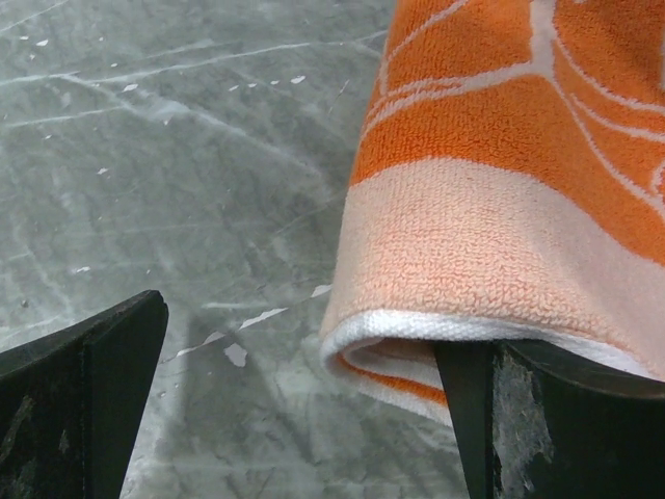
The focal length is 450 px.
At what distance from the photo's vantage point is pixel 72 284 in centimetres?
17.2

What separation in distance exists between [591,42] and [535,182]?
86mm

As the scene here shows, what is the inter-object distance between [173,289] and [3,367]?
87 mm

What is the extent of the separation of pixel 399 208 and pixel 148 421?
109mm

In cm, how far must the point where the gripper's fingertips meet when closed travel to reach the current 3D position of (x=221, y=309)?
3.3

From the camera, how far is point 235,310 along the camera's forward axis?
16.4cm

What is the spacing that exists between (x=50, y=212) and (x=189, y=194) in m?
0.061

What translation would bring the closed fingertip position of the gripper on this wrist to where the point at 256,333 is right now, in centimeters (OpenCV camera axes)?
(-1.5, 1.2, 1.1)

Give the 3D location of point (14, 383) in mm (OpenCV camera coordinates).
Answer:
(-55, 23, 74)

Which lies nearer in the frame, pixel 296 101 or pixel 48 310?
pixel 48 310

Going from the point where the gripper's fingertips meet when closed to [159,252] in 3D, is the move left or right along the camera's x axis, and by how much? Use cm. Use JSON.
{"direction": "left", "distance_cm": 5.7}

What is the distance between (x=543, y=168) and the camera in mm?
131

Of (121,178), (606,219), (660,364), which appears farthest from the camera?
(121,178)

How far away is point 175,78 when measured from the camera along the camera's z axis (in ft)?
0.706

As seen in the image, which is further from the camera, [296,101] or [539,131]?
[296,101]

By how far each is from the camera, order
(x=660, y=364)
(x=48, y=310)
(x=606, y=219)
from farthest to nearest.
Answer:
(x=48, y=310) > (x=606, y=219) > (x=660, y=364)

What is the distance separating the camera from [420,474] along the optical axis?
0.139 meters

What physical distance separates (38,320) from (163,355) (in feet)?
0.175

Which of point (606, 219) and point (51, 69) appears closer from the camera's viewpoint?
point (606, 219)

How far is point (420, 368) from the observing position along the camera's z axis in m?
0.133

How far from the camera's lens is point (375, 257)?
0.377 feet

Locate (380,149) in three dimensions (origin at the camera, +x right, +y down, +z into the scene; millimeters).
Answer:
(14, -30, 134)

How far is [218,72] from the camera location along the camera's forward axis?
215mm

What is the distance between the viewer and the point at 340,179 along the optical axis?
0.185 meters

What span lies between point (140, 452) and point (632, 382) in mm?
140

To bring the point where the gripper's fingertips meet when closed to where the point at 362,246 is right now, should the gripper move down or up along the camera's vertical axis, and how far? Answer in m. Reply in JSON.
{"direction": "up", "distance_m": 0.019}

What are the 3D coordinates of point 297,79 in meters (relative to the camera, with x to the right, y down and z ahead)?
(-0.016, -0.080, 0.210)
